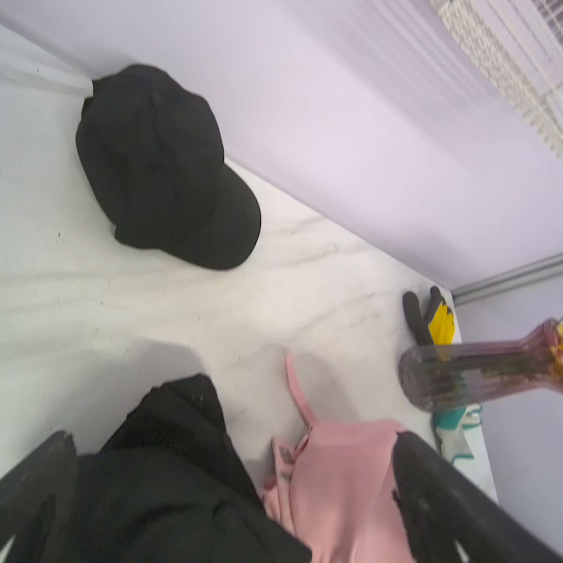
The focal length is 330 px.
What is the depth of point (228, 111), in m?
0.491
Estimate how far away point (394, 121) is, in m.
0.482
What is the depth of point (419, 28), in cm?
38.3
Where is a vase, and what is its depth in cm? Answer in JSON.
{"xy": [448, 376], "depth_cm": 51.8}
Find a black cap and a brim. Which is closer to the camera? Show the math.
Black cap: at (178, 205), depth ≈ 36.5 cm
Brim: at (217, 246), depth ≈ 43.7 cm
Depths: 36.5 < 43.7
Closer to the camera: black cap
